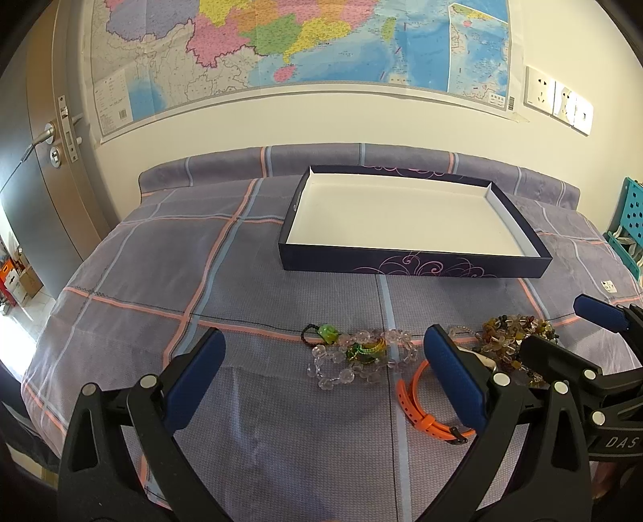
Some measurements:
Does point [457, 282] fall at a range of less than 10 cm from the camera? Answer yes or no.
no

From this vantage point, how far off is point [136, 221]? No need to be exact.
~31 cm

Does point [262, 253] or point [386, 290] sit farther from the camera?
point [262, 253]

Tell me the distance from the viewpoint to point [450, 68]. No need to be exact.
~28 cm

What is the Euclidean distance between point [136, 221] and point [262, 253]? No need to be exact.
~25 cm

